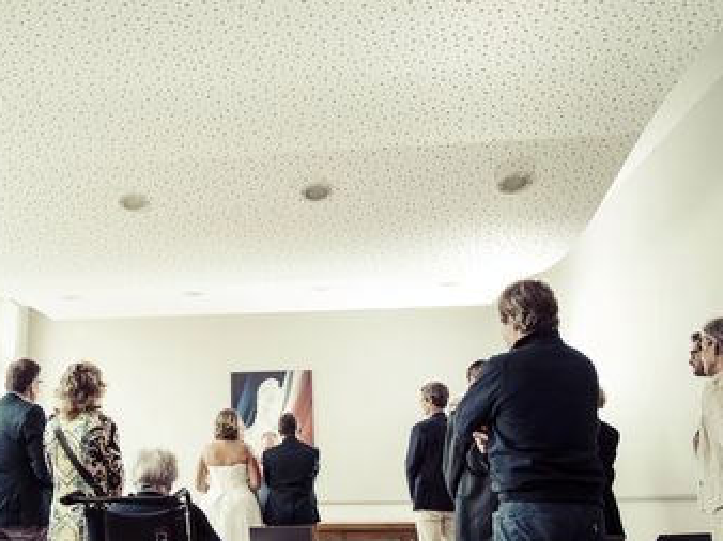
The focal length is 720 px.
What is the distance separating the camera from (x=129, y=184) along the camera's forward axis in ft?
14.8

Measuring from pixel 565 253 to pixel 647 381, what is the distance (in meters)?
1.67

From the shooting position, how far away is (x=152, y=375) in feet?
26.0

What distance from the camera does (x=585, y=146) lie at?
4543 millimetres

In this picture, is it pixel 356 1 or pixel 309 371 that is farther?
pixel 309 371

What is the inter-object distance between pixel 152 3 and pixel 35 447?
6.32ft

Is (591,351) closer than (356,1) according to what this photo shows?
No

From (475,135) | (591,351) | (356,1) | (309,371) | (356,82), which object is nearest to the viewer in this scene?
(356,1)

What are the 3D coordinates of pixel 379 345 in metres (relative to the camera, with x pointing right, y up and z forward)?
(0.17, -0.85, 8.12)

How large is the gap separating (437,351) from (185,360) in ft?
9.31

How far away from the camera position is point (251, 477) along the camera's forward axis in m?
4.76

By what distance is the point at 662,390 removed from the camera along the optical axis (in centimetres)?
490

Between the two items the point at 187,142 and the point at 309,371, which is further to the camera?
the point at 309,371

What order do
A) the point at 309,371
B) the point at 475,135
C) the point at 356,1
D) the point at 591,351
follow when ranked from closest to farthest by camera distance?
1. the point at 356,1
2. the point at 475,135
3. the point at 591,351
4. the point at 309,371

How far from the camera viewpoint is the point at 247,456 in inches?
188

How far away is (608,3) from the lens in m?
3.20

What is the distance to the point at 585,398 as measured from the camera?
216cm

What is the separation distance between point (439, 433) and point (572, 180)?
181 cm

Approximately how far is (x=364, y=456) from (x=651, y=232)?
151 inches

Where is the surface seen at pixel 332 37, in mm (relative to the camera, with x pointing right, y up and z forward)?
(-144, 972, 3210)

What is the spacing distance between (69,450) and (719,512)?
2.51m

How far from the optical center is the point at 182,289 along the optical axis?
6.83 meters

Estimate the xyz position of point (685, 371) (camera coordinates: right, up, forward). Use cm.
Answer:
(187, -62, 456)
